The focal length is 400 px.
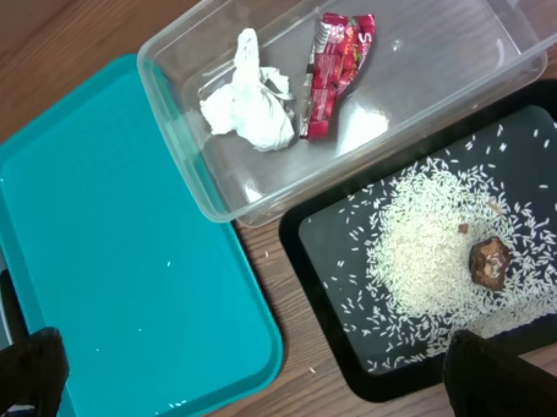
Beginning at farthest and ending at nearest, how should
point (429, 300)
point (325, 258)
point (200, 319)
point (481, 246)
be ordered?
point (200, 319) > point (325, 258) > point (429, 300) > point (481, 246)

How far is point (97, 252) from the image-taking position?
0.47 m

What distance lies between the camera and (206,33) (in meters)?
0.38

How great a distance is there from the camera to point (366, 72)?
0.40 metres

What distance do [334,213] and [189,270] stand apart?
0.567ft

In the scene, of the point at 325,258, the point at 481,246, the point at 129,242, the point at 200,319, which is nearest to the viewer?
the point at 481,246

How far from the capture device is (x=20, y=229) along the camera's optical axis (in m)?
0.51

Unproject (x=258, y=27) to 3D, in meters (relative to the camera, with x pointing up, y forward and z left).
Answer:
(0.189, 0.410, 0.021)

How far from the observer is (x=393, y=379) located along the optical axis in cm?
37.5

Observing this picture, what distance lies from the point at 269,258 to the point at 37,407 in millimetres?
339

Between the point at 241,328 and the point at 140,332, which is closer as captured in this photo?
the point at 241,328

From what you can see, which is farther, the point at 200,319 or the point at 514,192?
the point at 200,319

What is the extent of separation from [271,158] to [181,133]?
0.10m

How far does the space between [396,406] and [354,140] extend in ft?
0.84

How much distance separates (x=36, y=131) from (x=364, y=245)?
44.2 cm

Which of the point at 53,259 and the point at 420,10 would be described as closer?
the point at 420,10

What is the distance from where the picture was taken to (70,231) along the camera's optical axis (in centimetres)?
48.7

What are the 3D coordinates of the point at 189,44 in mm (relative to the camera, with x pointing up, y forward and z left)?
(159, 377, 87)

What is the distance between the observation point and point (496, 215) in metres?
0.36

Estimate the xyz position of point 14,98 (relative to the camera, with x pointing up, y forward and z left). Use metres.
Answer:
(0.154, 0.528, 0.369)

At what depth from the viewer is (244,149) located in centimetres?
42.7

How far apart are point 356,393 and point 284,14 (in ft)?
1.26

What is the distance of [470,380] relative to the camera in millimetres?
87
